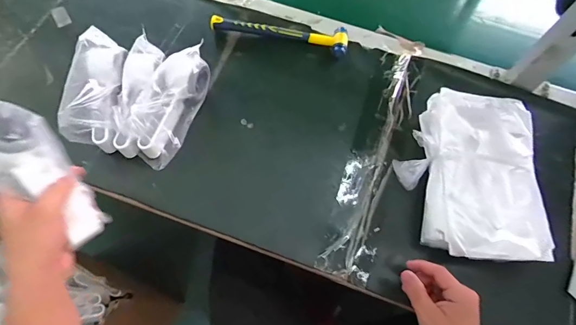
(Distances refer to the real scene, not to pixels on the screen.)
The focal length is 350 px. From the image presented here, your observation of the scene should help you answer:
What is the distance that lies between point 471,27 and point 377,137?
49.7 centimetres

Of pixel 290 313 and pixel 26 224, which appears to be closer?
pixel 26 224

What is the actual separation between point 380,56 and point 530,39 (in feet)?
0.983

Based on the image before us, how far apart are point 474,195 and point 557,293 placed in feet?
0.585

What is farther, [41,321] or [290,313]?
[290,313]

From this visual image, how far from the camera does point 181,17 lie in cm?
65.4

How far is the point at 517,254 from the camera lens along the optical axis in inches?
17.51

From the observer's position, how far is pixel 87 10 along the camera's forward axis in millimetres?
648

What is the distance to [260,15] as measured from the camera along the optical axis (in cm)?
65.1

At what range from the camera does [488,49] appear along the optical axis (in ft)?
2.631

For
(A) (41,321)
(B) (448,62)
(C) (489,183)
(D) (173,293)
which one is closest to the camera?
(A) (41,321)

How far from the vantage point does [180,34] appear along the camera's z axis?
25.31 inches

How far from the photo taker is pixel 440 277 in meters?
0.430

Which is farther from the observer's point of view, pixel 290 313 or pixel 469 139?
pixel 290 313

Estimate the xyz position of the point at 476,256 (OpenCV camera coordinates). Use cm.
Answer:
(24.2, 12.1, 45.3)

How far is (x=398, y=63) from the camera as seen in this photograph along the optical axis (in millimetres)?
623

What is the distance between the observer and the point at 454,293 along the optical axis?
424 millimetres

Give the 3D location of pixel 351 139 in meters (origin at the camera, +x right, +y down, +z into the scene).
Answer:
(0.103, -0.037, 0.572)

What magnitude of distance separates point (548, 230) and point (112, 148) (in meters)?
0.619

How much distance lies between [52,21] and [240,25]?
1.117 feet

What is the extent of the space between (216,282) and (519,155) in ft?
1.794

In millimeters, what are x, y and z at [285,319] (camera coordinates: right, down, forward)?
(-5, 286, 641)

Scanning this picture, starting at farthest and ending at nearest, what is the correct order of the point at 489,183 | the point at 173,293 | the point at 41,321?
the point at 173,293, the point at 489,183, the point at 41,321
